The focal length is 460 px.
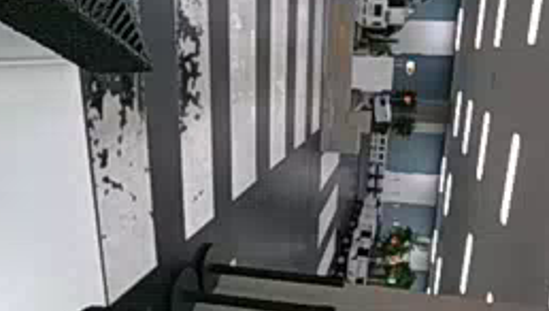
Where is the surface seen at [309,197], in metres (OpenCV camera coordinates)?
(0.484, 0.568, 6.219)

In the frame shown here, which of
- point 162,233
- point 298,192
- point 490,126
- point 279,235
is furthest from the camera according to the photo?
point 490,126

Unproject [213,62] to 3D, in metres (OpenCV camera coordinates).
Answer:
(-0.361, -0.558, 2.900)

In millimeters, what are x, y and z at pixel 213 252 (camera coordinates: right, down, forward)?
(-395, 644, 3060)

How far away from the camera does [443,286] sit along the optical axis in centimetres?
1072.6

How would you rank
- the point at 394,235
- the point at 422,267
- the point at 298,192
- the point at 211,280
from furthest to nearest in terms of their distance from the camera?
the point at 422,267 → the point at 394,235 → the point at 298,192 → the point at 211,280

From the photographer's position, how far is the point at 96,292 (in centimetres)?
67.2

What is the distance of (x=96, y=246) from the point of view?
0.667 m

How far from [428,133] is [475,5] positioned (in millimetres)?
4943

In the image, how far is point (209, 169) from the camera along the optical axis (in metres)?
2.930

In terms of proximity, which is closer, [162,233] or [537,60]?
[162,233]

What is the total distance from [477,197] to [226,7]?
6732mm

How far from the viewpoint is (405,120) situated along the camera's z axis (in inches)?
572.03

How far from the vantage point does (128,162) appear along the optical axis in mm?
2085

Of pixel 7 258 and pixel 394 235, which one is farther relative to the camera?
pixel 394 235

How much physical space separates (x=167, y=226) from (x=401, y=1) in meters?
8.144

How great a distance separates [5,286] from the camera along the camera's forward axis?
1.715ft

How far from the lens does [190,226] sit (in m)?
2.737

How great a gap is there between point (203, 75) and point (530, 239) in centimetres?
408.4

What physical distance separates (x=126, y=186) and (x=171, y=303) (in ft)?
2.613

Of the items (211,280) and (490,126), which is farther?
(490,126)

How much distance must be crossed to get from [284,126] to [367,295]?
2108mm

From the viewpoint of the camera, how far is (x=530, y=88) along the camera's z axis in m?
5.499
